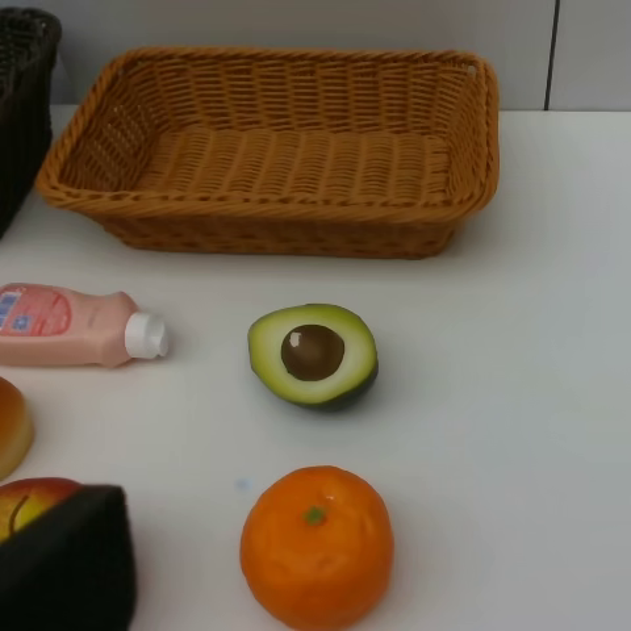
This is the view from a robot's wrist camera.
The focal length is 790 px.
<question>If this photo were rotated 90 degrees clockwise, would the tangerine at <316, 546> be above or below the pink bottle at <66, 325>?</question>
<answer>below</answer>
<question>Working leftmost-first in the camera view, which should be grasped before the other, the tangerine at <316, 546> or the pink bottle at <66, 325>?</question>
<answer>the pink bottle</answer>
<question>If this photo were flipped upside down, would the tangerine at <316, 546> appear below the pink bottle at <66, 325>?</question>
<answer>no</answer>
